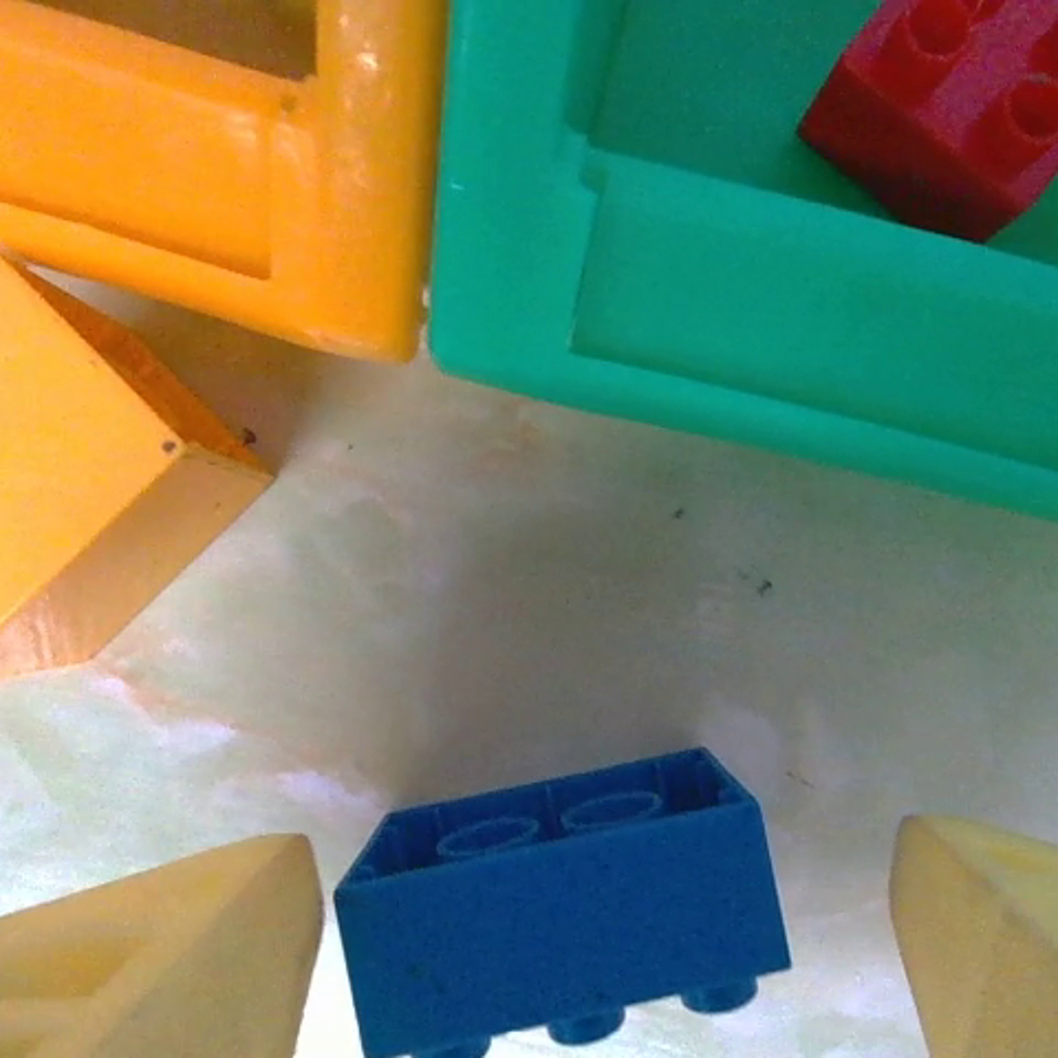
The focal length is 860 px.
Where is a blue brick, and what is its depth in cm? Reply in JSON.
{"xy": [560, 902], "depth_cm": 9.4}
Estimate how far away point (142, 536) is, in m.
0.103
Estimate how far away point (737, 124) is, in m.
0.127
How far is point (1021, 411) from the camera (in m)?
0.093
